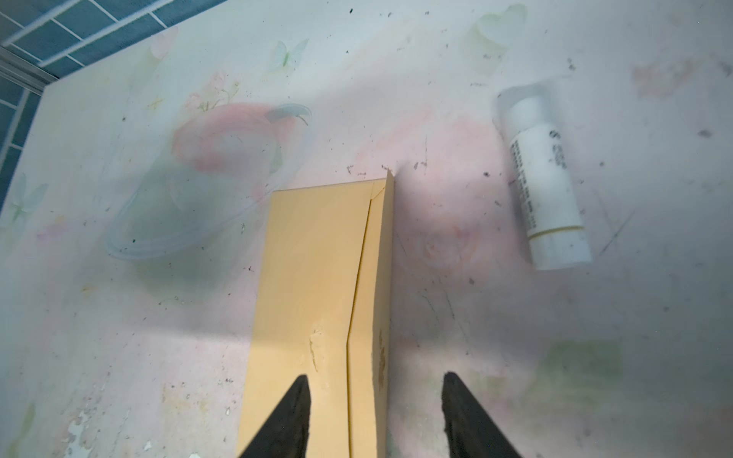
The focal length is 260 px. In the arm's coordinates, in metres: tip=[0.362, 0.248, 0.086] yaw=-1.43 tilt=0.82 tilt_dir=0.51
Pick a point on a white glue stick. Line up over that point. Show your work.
White glue stick: at (543, 186)
Spot straight below the gripper: (411, 359)
Offset right in the image ≈ 0.079 m
Offset up in the image ≈ 0.086 m
Image right, in the arm's axes = (cos(yaw), sin(yaw)) = (cos(-1.43), sin(-1.43)) = (0.140, -0.990)
Image up, in the arm's axes = (-sin(yaw), cos(yaw)) = (0.990, 0.140)
Move = offset right · image right + offset up · image up = 0.079 · (0.140, -0.990) + 0.086 · (0.990, 0.140) = (0.096, -0.066) m
Target = tip + move = (0.362, 0.248) + (0.096, -0.066) = (0.458, 0.182) m
Distance to move = √(0.096² + (-0.066)²) = 0.116 m
Lined up to begin with (within 0.02 m)? 0.116 ≥ 0.02, so no
